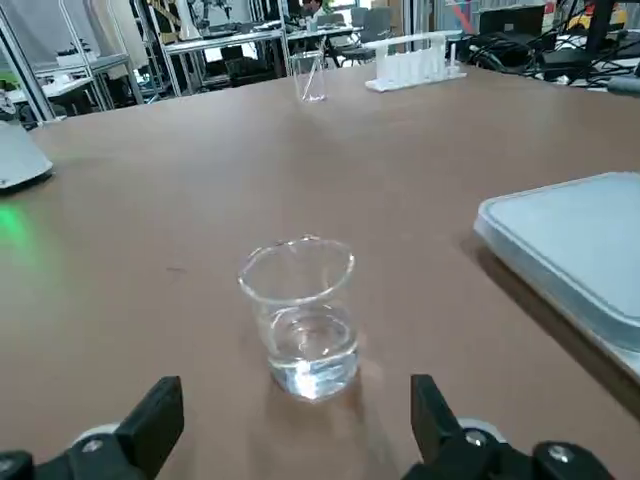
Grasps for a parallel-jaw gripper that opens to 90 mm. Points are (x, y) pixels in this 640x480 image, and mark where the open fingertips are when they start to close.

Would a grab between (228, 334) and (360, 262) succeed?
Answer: Yes

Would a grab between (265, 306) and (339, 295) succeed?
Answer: No

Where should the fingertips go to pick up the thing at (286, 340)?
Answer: [[228, 315], [374, 286]]

